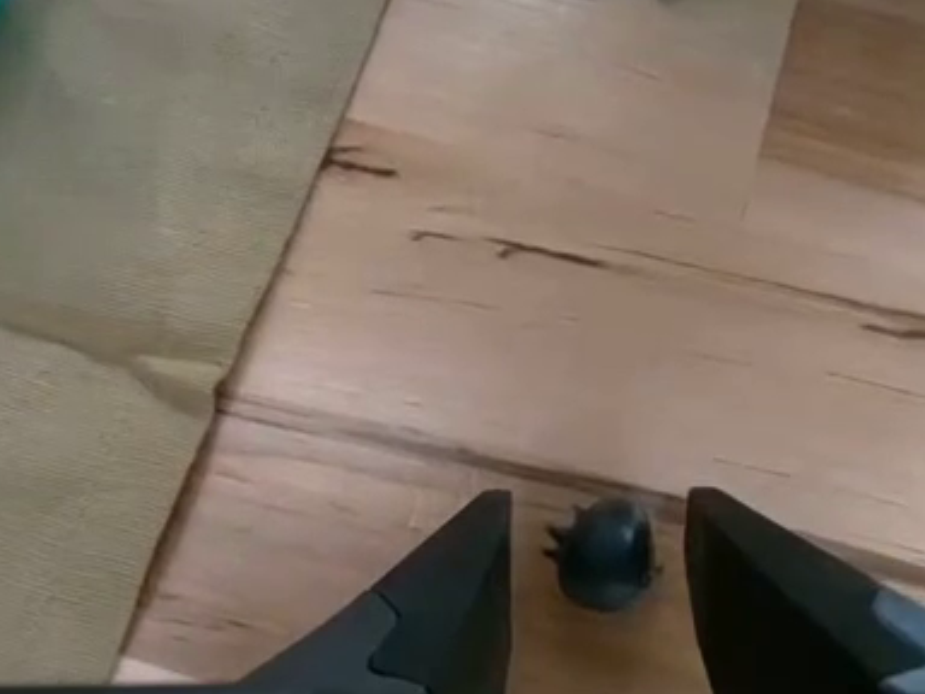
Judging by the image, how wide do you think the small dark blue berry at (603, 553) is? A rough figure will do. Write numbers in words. Fourteen millimetres.
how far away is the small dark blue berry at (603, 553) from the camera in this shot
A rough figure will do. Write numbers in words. One hundred ten millimetres.
